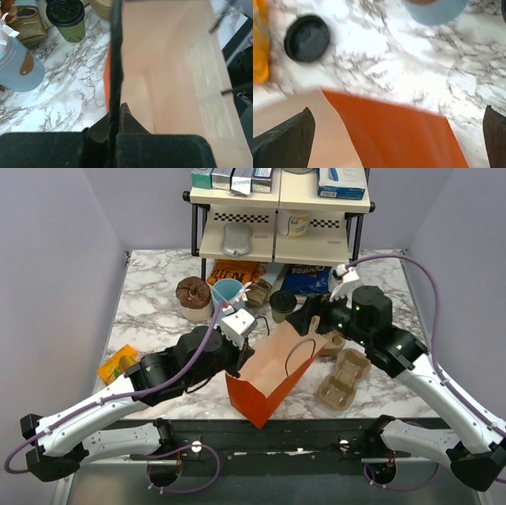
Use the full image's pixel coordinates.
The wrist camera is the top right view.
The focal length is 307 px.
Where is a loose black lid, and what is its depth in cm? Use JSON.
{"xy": [307, 37], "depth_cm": 56.3}
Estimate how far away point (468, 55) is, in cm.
44.9
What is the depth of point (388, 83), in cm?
48.3
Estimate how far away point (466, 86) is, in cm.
43.6
